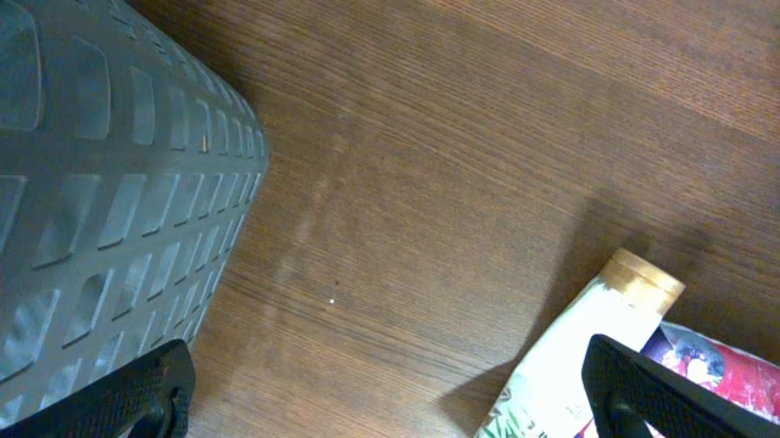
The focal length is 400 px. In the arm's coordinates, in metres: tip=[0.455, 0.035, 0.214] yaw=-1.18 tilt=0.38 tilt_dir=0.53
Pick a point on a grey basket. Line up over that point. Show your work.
Grey basket: at (134, 158)
Where the gripper would land: (405, 240)
Gap right in the image ≈ -0.083 m
Gap up in the image ≈ 0.050 m
Image right, in the arm's axes = (cos(yaw), sin(yaw)) = (cos(-1.18), sin(-1.18)) = (0.381, -0.925)
Image up, in the arm's axes = (-sin(yaw), cos(yaw)) = (0.925, 0.381)
Move = gap right × image right + gap up × image up = -0.083 × (0.381, -0.925) + 0.050 × (0.925, 0.381) = (0.015, 0.096) m
New position = tip + move = (0.455, 0.035) + (0.015, 0.096) = (0.470, 0.131) m
Length of the move = √(0.015² + 0.096²) = 0.097 m
Lined up before the move (within 0.02 m)? 0.097 ≥ 0.02, so no
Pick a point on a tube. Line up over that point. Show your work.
Tube: at (618, 308)
Where the gripper would land: (405, 240)
Gap right in the image ≈ 0.147 m
Gap up in the image ≈ -0.040 m
Image right, in the arm's axes = (cos(yaw), sin(yaw)) = (cos(-1.18), sin(-1.18)) = (0.381, -0.925)
Image up, in the arm's axes = (-sin(yaw), cos(yaw)) = (0.925, 0.381)
Move = gap right × image right + gap up × image up = 0.147 × (0.381, -0.925) + (-0.040) × (0.925, 0.381) = (0.019, -0.151) m
New position = tip + move = (0.455, 0.035) + (0.019, -0.151) = (0.474, -0.116) m
Length of the move = √(0.019² + (-0.151)²) = 0.152 m
Lined up before the move (within 0.02 m)? 0.152 ≥ 0.02, so no
